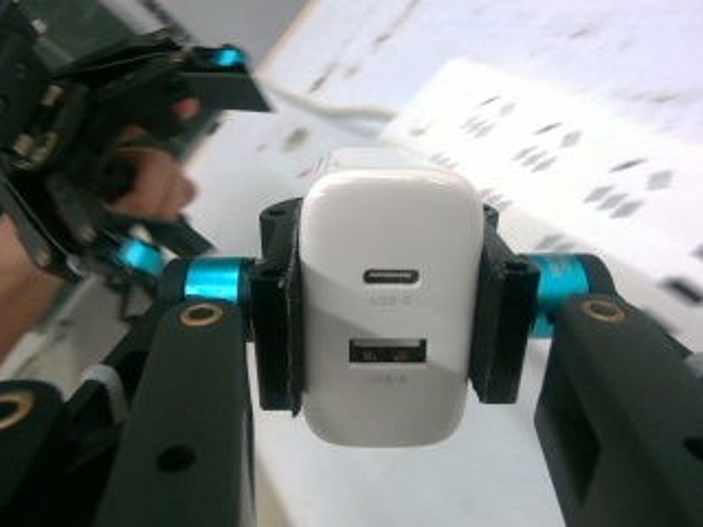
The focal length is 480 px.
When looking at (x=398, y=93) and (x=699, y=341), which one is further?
(x=398, y=93)

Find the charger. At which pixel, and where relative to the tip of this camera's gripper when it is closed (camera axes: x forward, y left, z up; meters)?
(389, 295), offset (-0.019, -0.002, 0.000)

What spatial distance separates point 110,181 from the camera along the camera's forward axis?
24.5cm

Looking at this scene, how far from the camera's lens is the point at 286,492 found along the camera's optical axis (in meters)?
0.242

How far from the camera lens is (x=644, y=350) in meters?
0.068

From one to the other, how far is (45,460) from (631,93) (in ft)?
0.858

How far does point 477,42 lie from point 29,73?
26.3cm

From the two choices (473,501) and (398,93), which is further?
(398,93)

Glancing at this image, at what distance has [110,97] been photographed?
21.6 centimetres

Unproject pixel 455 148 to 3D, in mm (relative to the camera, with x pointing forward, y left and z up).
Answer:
(240, -52, 58)

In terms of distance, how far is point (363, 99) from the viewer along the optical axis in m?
0.379

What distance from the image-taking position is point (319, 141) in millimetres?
391

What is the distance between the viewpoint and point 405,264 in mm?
92

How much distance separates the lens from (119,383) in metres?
0.072

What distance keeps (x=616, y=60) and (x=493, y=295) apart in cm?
21.6

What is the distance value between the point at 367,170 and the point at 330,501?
0.616 feet

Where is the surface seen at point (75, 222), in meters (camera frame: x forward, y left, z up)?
(0.190, 0.112, 0.017)
